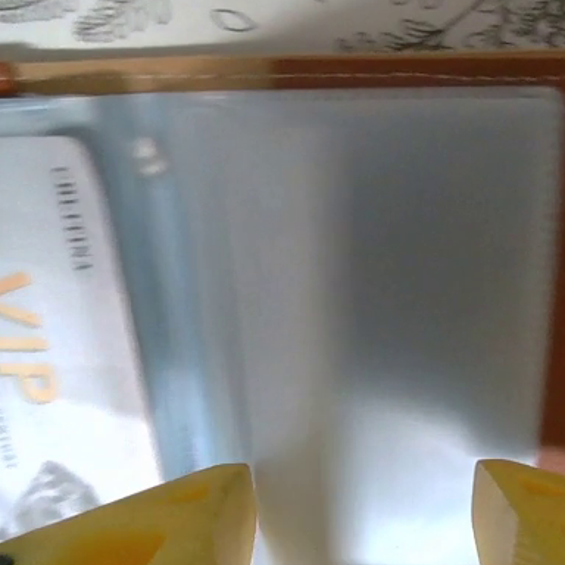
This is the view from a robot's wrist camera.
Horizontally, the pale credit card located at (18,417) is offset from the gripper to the left.
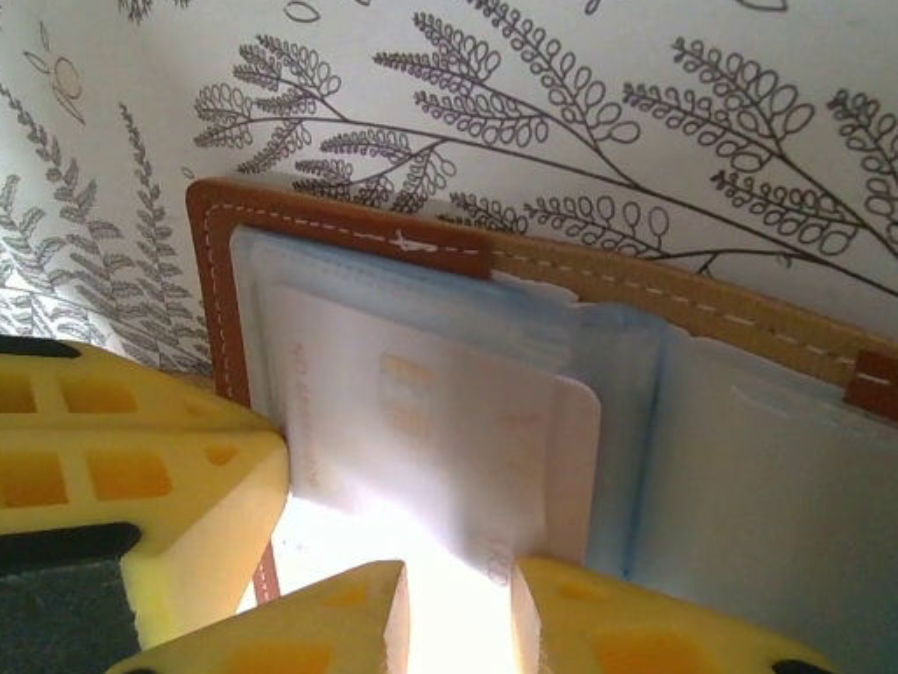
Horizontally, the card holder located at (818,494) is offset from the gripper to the right.
